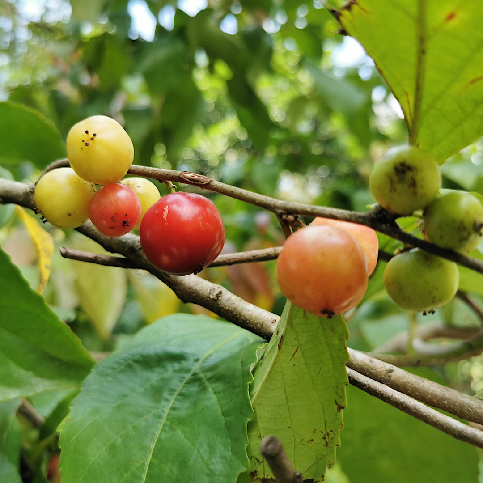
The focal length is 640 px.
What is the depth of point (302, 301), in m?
0.129
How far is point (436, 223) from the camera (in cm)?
13.0
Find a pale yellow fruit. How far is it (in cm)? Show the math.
Position in the image: (100, 150)
Endpoints: (79, 122), (120, 179)
Size in the image = √((120 - 79)² + (179 - 122)²) = 70 px
Real size ≈ 1.6 cm
Distance = focal length · real size / size in the image = 640 · 1.6 / 70 = 14.6 cm
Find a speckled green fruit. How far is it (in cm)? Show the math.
Position in the image: (421, 280)
Endpoints: (384, 276), (457, 284)
Size in the image = √((457 - 384)² + (284 - 276)²) = 73 px
Real size ≈ 1.7 cm
Distance = focal length · real size / size in the image = 640 · 1.7 / 73 = 14.9 cm
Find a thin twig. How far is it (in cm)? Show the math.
Position in the image: (128, 264)
Endpoints: (65, 258), (279, 254)
Size in the image = √((279 - 65)² + (258 - 254)²) = 214 px
Real size ≈ 5.5 cm
Distance = focal length · real size / size in the image = 640 · 5.5 / 214 = 16.4 cm
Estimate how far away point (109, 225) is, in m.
0.148
